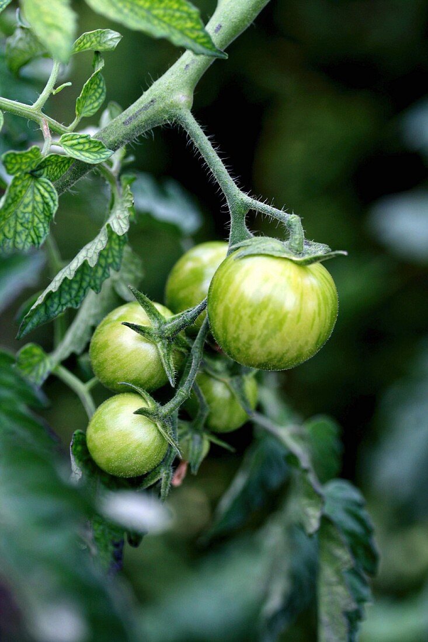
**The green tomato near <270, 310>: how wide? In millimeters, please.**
37

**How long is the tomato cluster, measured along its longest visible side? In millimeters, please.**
90

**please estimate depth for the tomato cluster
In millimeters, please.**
282

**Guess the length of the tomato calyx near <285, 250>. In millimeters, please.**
34

